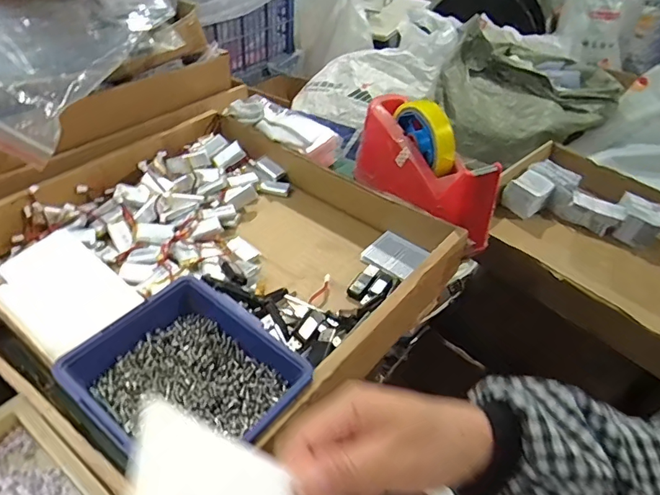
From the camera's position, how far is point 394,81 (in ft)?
4.365

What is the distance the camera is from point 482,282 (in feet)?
2.680

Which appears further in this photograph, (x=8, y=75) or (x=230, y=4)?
(x=230, y=4)

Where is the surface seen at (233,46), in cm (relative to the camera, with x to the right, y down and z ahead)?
(-32.7, -68.1, 161.7)

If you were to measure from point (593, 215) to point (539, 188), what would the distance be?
9.7cm

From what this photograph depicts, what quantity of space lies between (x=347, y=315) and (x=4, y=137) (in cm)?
35.9

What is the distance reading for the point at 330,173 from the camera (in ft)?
1.818

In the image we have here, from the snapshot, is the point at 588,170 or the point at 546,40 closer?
the point at 588,170

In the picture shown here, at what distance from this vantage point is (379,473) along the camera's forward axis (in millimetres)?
227

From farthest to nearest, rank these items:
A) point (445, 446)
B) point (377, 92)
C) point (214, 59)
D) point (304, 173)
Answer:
point (377, 92) > point (214, 59) > point (304, 173) > point (445, 446)

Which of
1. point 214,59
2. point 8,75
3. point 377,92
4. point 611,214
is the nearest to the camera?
point 8,75

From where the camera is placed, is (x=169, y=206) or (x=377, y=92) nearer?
(x=169, y=206)

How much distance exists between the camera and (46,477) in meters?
0.318

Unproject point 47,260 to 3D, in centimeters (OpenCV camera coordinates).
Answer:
(-27.1, 1.2, 45.8)

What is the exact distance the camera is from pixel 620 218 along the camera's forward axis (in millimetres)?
807

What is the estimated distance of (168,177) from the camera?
0.556 metres

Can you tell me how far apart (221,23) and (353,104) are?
0.572m

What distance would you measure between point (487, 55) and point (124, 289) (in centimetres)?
127.0

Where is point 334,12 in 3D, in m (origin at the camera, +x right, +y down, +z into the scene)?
(0.015, -0.889, 1.805)

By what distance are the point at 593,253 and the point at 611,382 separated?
0.723ft

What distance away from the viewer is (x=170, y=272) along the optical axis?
0.454m

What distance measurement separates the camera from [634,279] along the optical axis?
0.744 meters

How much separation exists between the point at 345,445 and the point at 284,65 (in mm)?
1807
